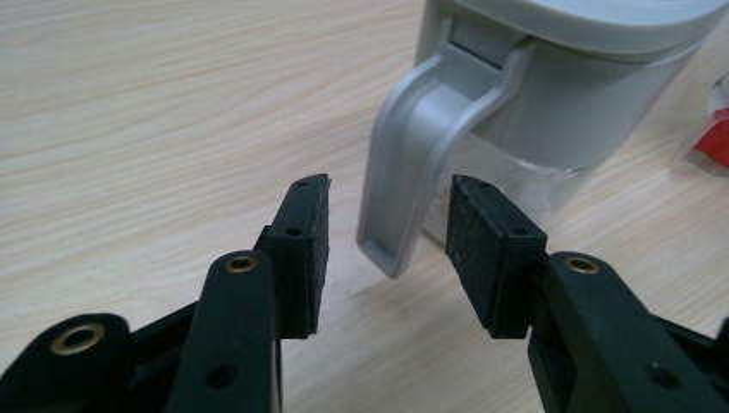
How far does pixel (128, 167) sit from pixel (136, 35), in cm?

Roughly 13.6 cm.

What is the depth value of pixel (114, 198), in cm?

Roughly 18.3 cm.

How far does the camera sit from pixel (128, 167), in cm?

Roughly 19.5 cm.

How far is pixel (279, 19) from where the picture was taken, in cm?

Roughly 28.9 cm.

